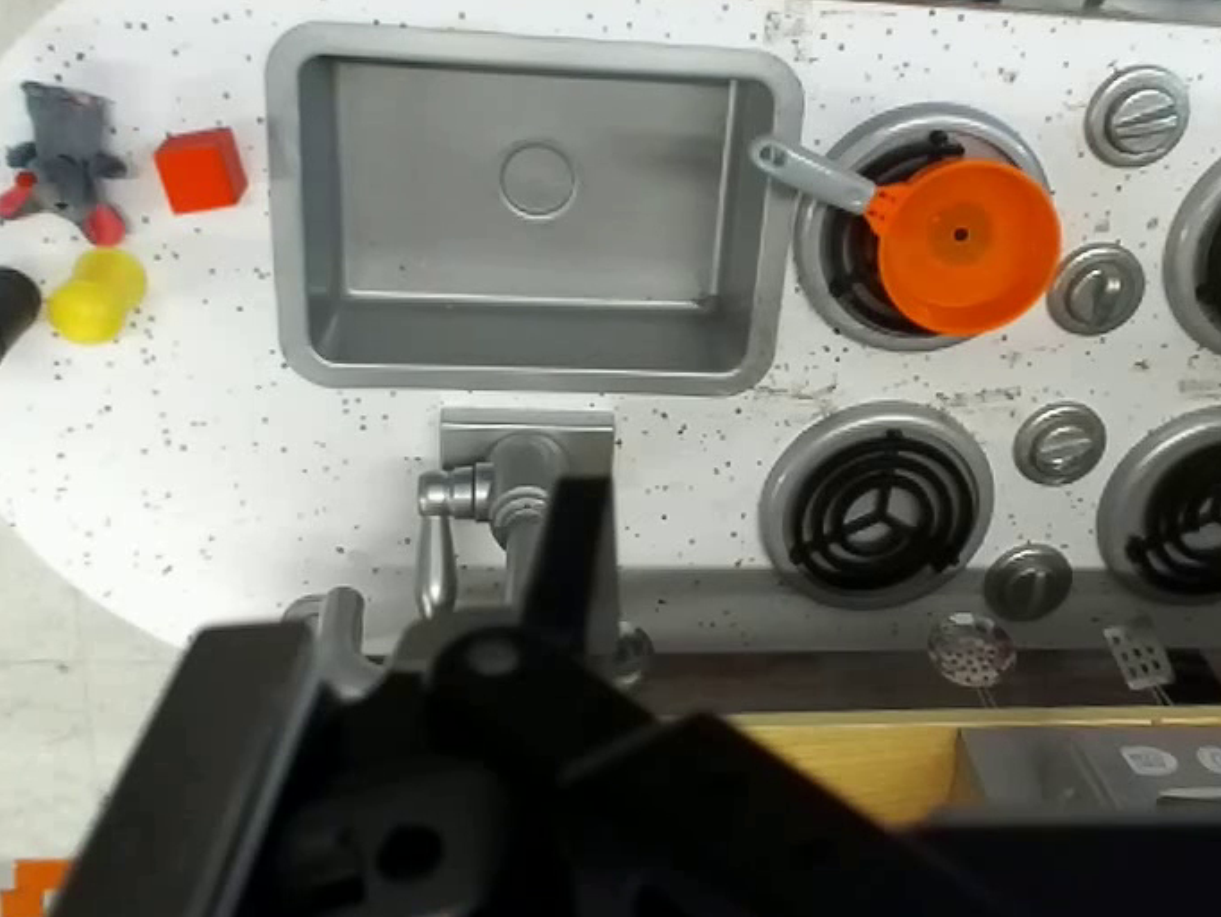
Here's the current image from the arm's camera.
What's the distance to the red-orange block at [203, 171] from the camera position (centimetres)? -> Approx. 58.3 centimetres.
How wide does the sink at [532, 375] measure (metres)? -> Approx. 0.250 metres.
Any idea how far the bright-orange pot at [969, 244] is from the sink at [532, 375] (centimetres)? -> Approx. 23.3 centimetres.
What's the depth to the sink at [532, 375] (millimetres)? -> Approx. 681 millimetres.
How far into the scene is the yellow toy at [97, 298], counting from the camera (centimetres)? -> Approx. 60.7 centimetres.
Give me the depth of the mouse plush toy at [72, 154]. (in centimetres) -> Approx. 57.5 centimetres.
